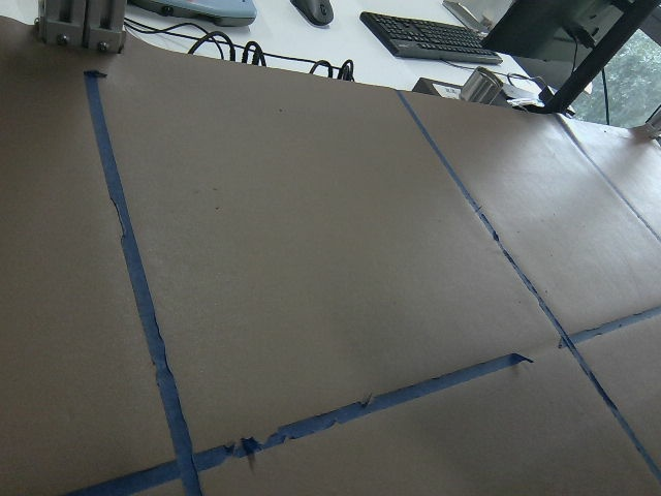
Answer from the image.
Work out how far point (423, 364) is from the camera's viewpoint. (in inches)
~15.3 inches
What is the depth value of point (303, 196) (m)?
~0.451 meters
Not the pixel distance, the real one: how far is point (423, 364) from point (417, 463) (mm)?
~81 millimeters
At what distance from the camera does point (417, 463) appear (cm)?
~33.1 centimeters
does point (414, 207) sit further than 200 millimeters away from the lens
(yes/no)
yes
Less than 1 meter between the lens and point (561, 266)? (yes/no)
yes
